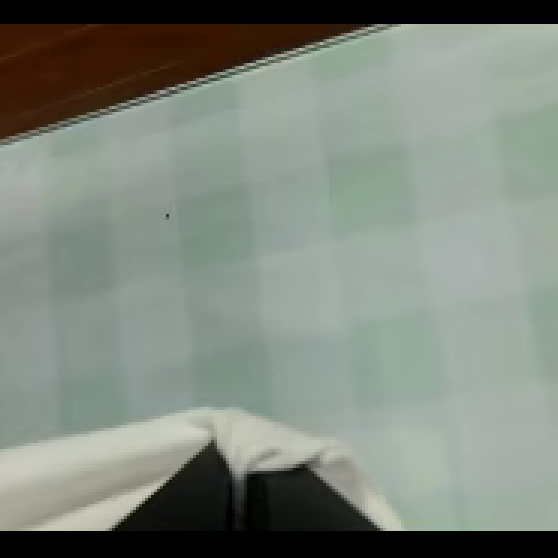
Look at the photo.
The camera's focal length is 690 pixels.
| more distant: pixel (444, 472) or pixel (82, 297) | pixel (82, 297) |
| more distant: pixel (453, 342) or pixel (34, 185) | pixel (34, 185) |
| depth reading for pixel (161, 324) (mm) | 349 |
| pixel (408, 272) distance to camera (mm) | 322 |
| pixel (502, 179) depth from viewpoint (mm) | 320 |
| d(pixel (453, 342), pixel (444, 472)) (mm) | 57 |
